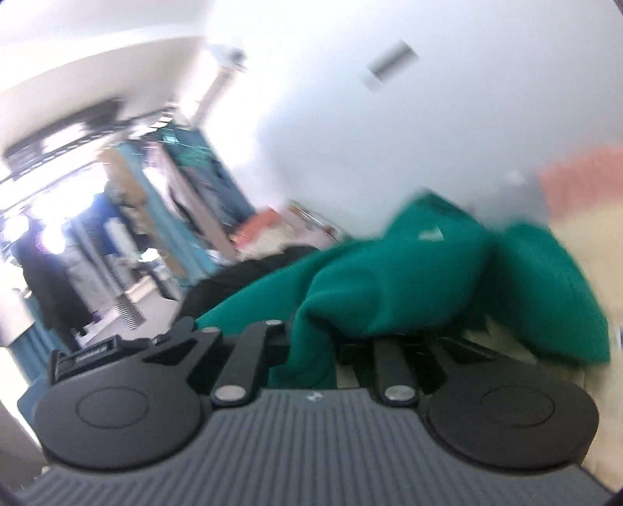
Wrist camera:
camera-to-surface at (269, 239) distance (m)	2.2
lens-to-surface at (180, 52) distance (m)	1.7
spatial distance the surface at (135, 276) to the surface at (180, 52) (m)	1.7
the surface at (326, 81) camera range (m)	1.6
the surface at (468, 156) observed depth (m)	1.4
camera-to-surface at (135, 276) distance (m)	1.6
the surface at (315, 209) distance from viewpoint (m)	2.3
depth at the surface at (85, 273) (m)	1.4
